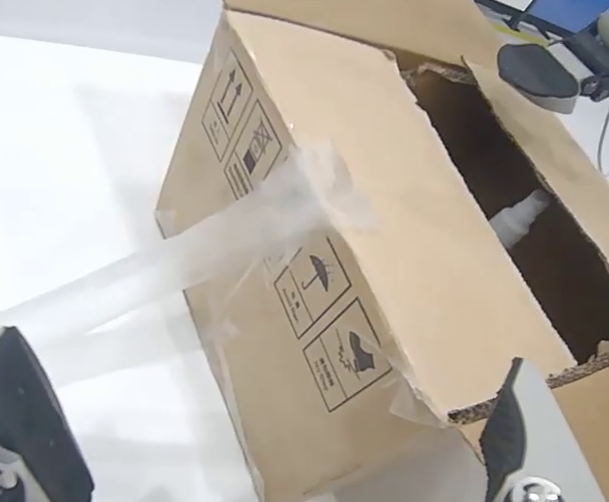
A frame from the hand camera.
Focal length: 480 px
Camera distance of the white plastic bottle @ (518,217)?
roughly 36.5 centimetres
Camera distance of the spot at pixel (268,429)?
roughly 25.7 centimetres
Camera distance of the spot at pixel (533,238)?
roughly 38.3 centimetres
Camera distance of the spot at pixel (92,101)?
roughly 41.9 centimetres
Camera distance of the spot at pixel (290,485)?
roughly 24.3 centimetres
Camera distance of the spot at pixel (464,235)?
roughly 24.4 centimetres
